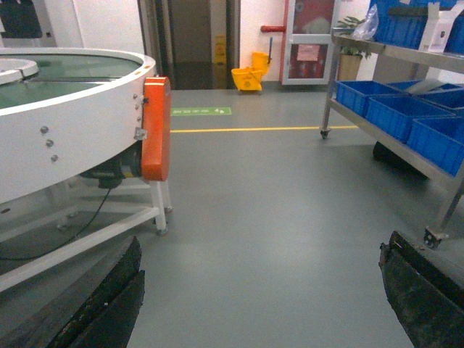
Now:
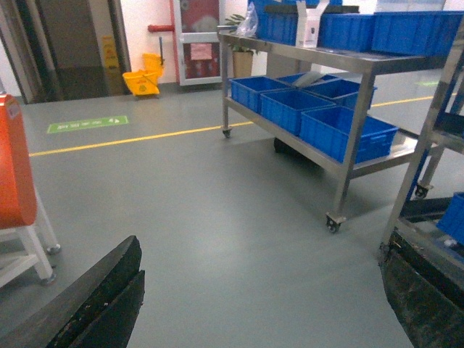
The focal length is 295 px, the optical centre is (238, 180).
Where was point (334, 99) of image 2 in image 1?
[454, 109]
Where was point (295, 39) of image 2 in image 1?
[419, 43]
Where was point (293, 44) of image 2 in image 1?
[416, 48]
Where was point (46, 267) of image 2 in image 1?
[163, 221]
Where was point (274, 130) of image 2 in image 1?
[378, 134]
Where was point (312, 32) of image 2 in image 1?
[442, 36]
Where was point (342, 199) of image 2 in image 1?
[447, 214]
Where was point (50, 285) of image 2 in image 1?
[163, 235]
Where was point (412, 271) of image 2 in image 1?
on the gripper
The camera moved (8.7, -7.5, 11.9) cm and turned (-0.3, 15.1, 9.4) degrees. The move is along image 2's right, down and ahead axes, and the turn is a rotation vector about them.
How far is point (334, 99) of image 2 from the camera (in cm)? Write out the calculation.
Same point in image 1: (454, 109)
Lens distortion: small
Corrected for the turn = (454, 109) rotated by (0.3, -15.1, -9.4) degrees = (340, 93)
Disparity in x = 340 - 334 = 6 px, too small to triangulate
Depth ≈ 197.3 cm
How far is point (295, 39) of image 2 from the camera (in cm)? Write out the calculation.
Same point in image 1: (419, 43)
Lens distortion: small
Corrected for the turn = (419, 43) rotated by (0.3, -15.1, -9.4) degrees = (304, 36)
Disparity in x = 304 - 295 = 9 px, too small to triangulate
Depth ≈ 179.5 cm
